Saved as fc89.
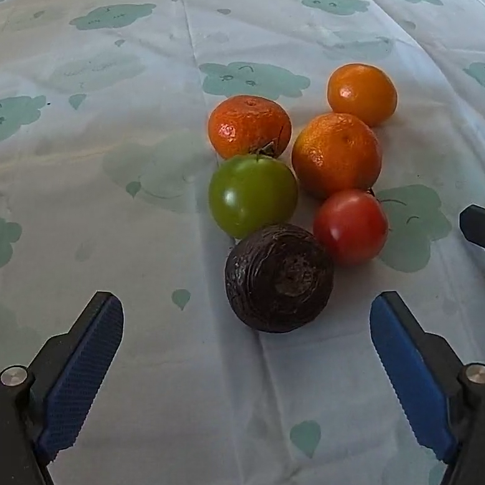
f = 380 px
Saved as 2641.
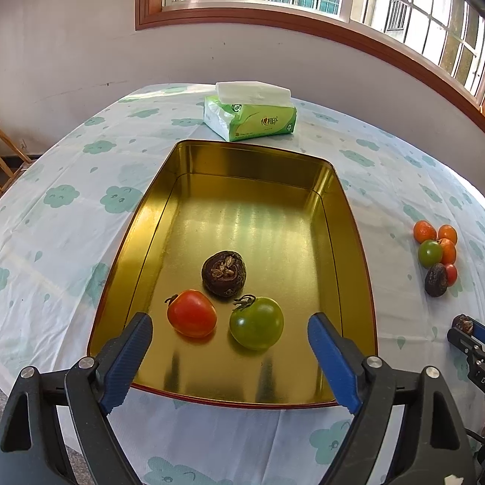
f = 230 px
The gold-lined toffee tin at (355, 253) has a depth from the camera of 16.8 cm.
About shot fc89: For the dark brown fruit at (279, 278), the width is 4.0 cm.
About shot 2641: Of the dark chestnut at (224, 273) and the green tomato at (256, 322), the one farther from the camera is the dark chestnut.
